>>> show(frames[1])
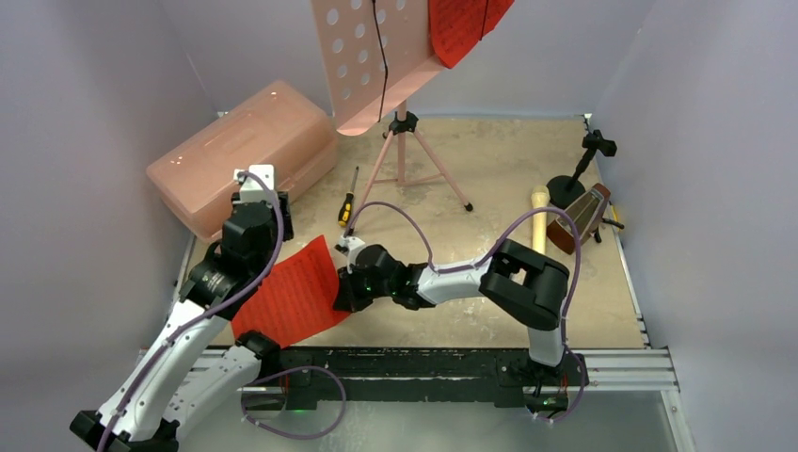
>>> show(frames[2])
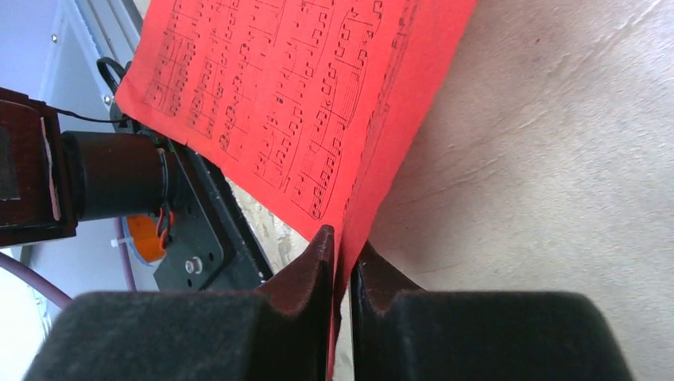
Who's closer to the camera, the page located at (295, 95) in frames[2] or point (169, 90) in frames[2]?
The page located at (295, 95) in frames[2].

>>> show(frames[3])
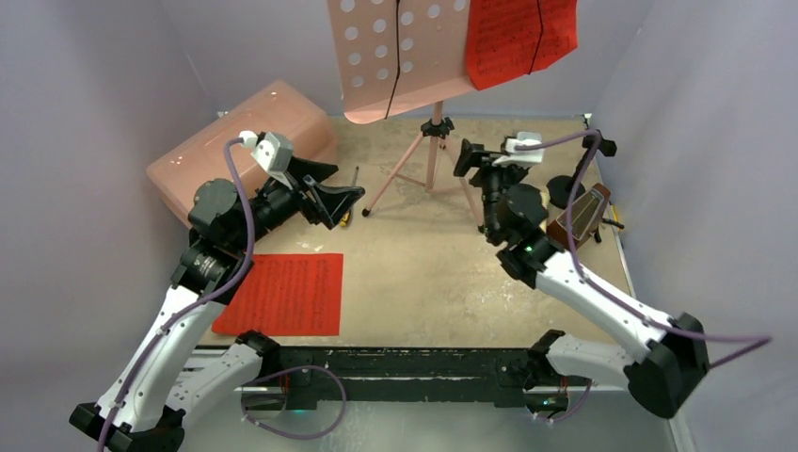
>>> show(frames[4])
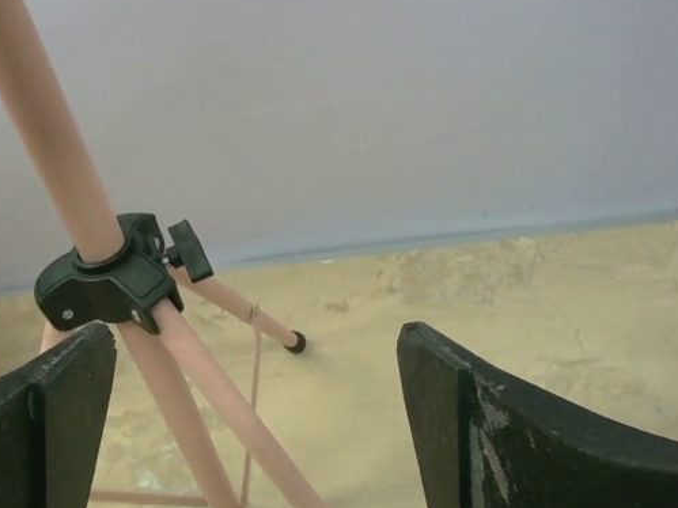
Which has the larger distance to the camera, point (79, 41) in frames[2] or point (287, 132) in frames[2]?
Point (79, 41) in frames[2].

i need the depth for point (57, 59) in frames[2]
41.7 cm.

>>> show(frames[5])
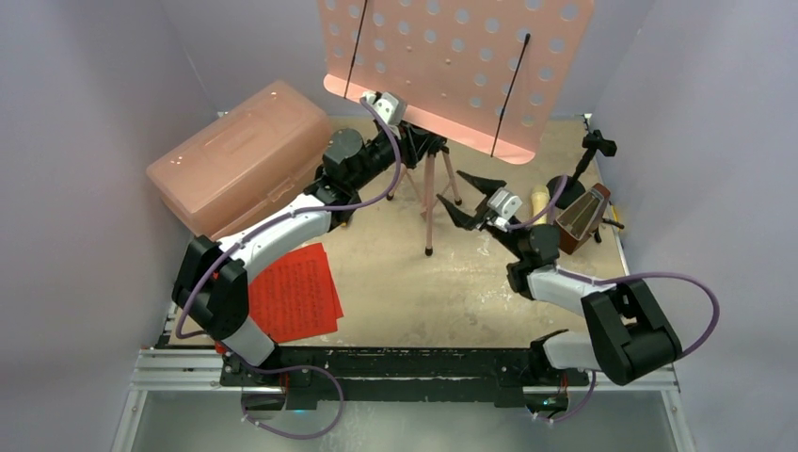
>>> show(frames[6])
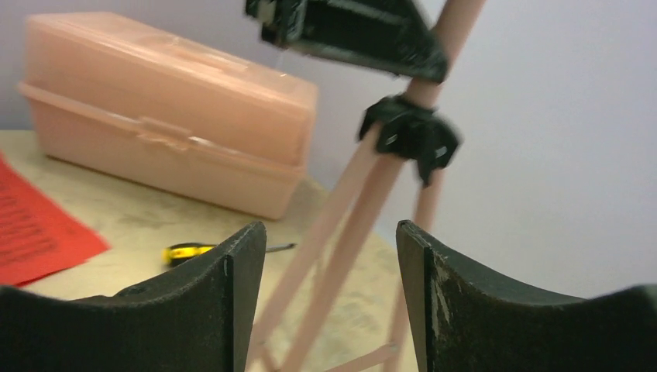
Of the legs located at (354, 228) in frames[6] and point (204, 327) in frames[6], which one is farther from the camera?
The legs located at (354, 228) in frames[6].

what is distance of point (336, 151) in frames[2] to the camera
17.1 cm.

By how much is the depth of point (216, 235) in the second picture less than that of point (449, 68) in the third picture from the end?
31.8 cm.

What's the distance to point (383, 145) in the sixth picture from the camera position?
18.7 cm.

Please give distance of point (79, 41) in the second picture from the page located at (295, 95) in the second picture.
33.4 cm.

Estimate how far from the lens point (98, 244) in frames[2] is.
37.6 cm.

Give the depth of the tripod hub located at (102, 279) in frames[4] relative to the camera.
22.3 cm.

